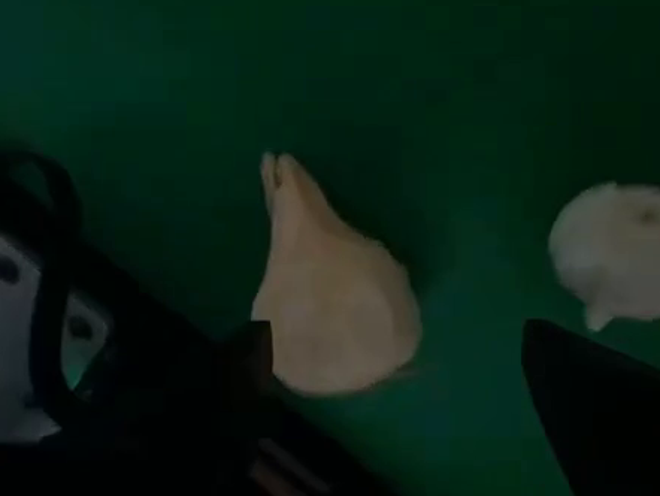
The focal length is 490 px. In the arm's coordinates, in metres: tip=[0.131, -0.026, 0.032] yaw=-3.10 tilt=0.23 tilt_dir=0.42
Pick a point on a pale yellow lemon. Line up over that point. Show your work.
Pale yellow lemon: at (641, 251)
Going straight down, the gripper lands at: (423, 245)
Gap right in the picture: about 0.053 m
Gap up in the picture: about 0.016 m
Picture right, in the arm's axes = (cos(yaw), sin(yaw)) = (cos(-3.10), sin(-3.10)) = (-0.999, -0.042)
Picture up, in the arm's axes = (-sin(yaw), cos(yaw)) = (0.042, -0.999)
Move = gap right * picture right + gap up * picture up = 0.053 * (-0.999, -0.042) + 0.016 * (0.042, -0.999) = (-0.052, -0.018) m
Goal = tip + move = (0.131, -0.026) + (-0.052, -0.018) = (0.079, -0.044) m
Length of the move = sqrt((-0.052)^2 + (-0.018)^2) = 0.055 m
Already lined up (within 0.02 m)? 0.055 >= 0.02, so no
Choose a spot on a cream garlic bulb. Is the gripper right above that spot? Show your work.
Cream garlic bulb: at (330, 295)
Going straight down, the gripper lands at: (423, 245)
Gap right in the picture: about -0.024 m
Gap up in the picture: about -0.005 m
Picture right, in the arm's axes = (cos(yaw), sin(yaw)) = (cos(-3.10), sin(-3.10)) = (-0.999, -0.042)
Picture up, in the arm's axes = (-sin(yaw), cos(yaw)) = (0.042, -0.999)
Move = gap right * picture right + gap up * picture up = -0.024 * (-0.999, -0.042) + (-0.005) * (0.042, -0.999) = (0.024, 0.006) m
Goal = tip + move = (0.131, -0.026) + (0.024, 0.006) = (0.155, -0.020) m
Length of the move = sqrt(0.024^2 + 0.006^2) = 0.025 m
Lined up (within 0.02 m)? 0.025 >= 0.02, so no
